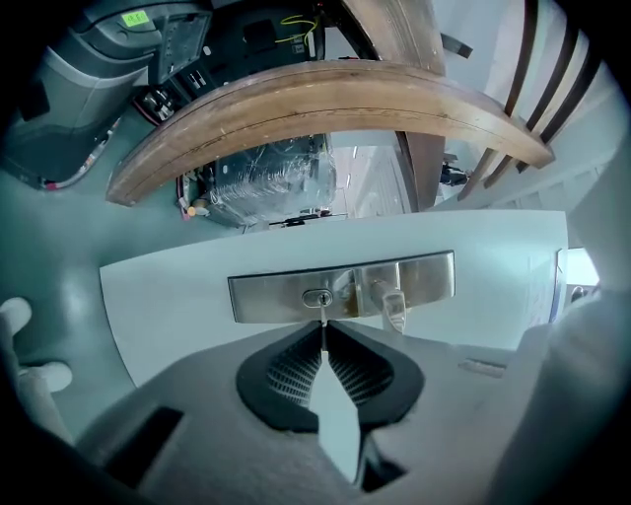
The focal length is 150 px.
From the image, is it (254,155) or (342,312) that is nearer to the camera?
(342,312)

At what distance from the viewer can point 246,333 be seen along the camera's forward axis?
0.187m

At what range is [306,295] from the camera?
0.567 ft

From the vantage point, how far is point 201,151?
32.7 cm

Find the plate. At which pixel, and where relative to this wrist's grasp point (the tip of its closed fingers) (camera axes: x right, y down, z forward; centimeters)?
(271,295), offset (-6.4, 0.3, 6.9)

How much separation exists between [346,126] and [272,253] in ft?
1.257

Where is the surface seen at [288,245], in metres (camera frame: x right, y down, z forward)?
(-0.034, -0.007, 0.182)

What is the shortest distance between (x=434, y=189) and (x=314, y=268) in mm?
1238

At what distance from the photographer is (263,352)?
2.55 inches

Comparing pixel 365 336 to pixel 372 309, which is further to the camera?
pixel 372 309

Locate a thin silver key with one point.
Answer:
(322,316)

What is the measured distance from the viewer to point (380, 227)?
0.175 m

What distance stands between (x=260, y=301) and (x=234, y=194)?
91.1 cm

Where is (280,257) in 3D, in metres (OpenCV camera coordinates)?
(-0.044, 0.009, 0.182)

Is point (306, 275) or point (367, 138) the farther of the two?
point (367, 138)

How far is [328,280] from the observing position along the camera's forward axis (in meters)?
0.173

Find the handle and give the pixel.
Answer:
[393, 308]

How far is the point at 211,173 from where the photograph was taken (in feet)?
2.762

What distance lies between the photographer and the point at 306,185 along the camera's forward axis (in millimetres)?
851

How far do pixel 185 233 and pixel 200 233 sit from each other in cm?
14.4
